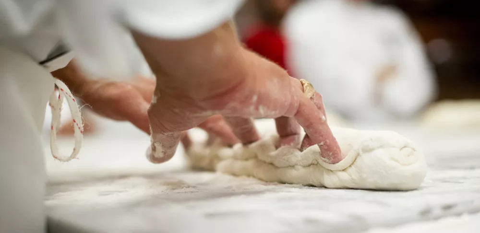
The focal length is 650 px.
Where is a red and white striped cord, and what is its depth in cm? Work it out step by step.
Location: (57, 122)
Opposite edges: (61, 81), (68, 160)
Size in the image = √((68 - 61)² + (160 - 81)²) = 79 px
Actual size ≈ 8.6 cm
Depth = focal length · actual size / size in the image = 650 · 8.6 / 79 = 70.8 cm
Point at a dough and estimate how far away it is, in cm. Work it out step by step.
Location: (309, 167)
Opposite edges: (188, 156), (425, 163)
Size in the image = √((425 - 188)² + (163 - 156)²) = 237 px
Actual size ≈ 24.7 cm
Depth = focal length · actual size / size in the image = 650 · 24.7 / 237 = 67.7 cm
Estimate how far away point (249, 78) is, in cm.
58.3
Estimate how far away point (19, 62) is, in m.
0.61
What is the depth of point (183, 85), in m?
0.56
